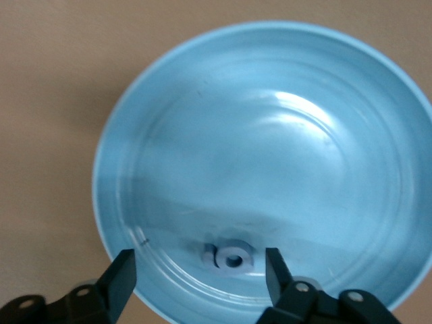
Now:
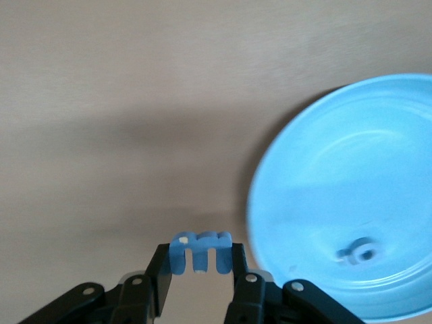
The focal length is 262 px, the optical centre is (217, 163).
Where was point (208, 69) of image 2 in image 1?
out of view
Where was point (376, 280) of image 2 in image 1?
[236, 295]
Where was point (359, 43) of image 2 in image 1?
out of view
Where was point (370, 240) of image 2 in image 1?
[247, 246]
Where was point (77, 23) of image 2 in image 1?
out of view
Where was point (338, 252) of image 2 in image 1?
[205, 244]
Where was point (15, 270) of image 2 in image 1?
out of view
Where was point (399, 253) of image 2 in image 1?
hidden
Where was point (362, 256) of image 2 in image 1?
[230, 261]
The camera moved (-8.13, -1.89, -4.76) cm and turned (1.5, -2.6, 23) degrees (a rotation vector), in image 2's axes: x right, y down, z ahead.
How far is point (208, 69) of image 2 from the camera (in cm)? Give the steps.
Match in image 1: out of view, so can't triangulate
Depth by eye ~ 19.4 cm
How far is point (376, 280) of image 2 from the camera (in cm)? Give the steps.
Match in image 1: (236, 295)
Lens distortion: small
Corrected for the turn = (236, 295) rotated by (-1.5, 2.6, -23) degrees = (301, 284)
Disparity in x = 301 - 376 = -75 px
Pixels from centre = 301 - 217 = 84 px
Depth = (focal length * move right - pixels from centre * move ahead) / disparity = (262 * (-8.13) - 84 * (-4.76)) / (-75) = (-2130.06 - (-399.84)) / (-75) = -1730.22 / (-75) = 23.1 cm
